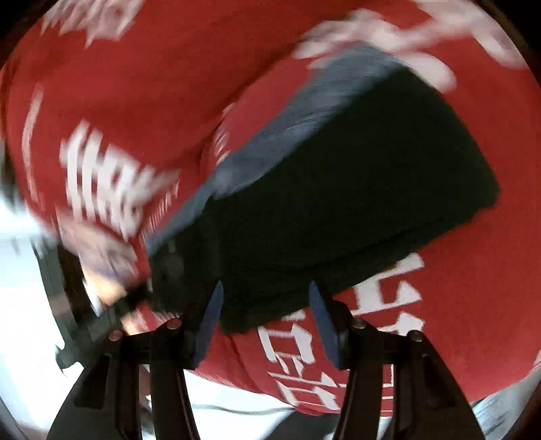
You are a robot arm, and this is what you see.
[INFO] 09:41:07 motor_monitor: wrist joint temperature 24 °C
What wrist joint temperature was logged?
The logged wrist joint temperature was 24 °C.
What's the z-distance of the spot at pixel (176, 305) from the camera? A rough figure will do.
About 36 centimetres.
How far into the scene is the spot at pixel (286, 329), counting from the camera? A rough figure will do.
About 21 centimetres.
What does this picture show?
It shows a gripper's black fingers near a dark folded garment on a patterned cloth.
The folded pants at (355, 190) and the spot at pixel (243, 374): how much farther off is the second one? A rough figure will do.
The spot at pixel (243, 374) is 15 centimetres farther back.
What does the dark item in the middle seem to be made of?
Soft woven fabric
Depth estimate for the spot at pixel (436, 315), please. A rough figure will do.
Roughly 11 centimetres.
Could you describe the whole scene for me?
A dark, folded piece of clothing lies on a red cloth with a white pattern. Black gripper fingers reach in from the bottom of the view, and another dark gripper-like shape is at the left. The edges of the view are blurry, with a bright white area at the lower left.
